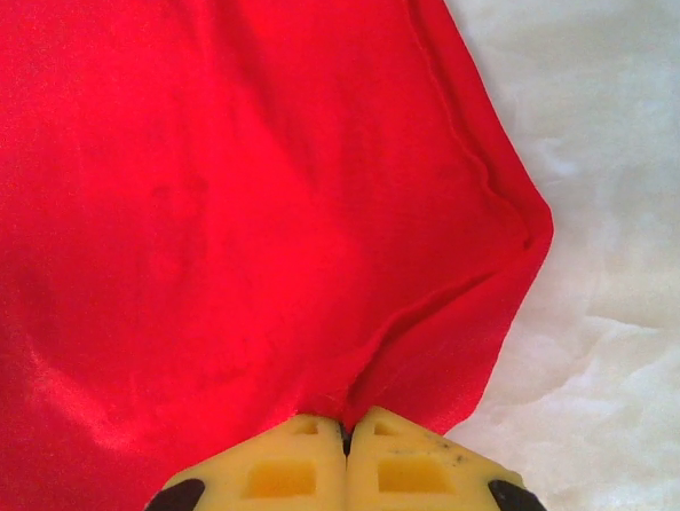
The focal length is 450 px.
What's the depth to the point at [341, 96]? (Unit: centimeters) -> The depth is 19.1 centimeters.
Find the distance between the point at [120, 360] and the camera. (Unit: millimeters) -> The depth is 230 millimeters.
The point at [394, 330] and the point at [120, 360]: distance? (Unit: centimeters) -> They're about 14.6 centimeters apart.
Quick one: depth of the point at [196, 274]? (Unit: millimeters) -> Depth: 215 millimeters.
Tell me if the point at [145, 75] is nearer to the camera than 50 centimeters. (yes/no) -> yes
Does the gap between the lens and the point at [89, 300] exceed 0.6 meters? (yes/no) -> no
